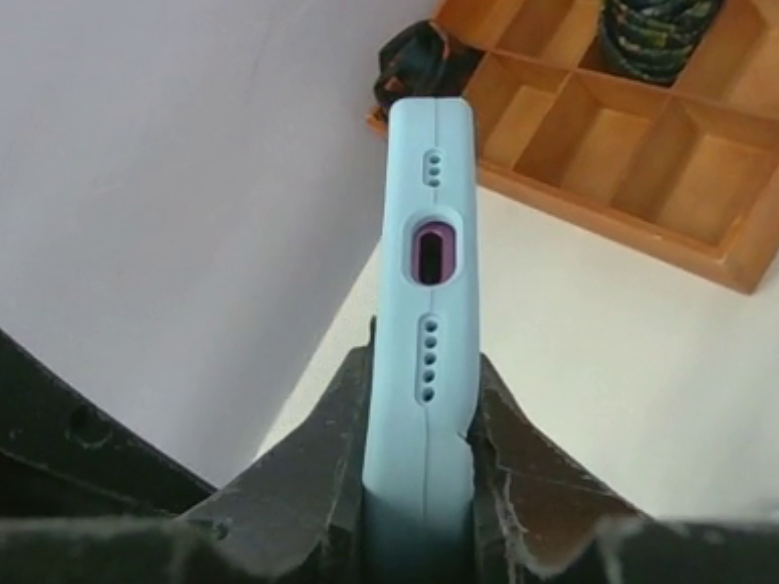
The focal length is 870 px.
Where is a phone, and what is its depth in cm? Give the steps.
Pixel: (425, 377)
Opposite edges: (370, 408), (473, 410)
Apparent size = √((473 − 370)² + (410 − 408)²) = 103 px
True size ≈ 1.2 cm
Distance = focal length × true size / apparent size = 870 × 1.2 / 103 = 10.1 cm
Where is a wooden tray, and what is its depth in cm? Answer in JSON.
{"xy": [681, 168], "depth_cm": 55.6}
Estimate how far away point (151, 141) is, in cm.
62.4
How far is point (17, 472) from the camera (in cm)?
15.9
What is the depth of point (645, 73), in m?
0.552
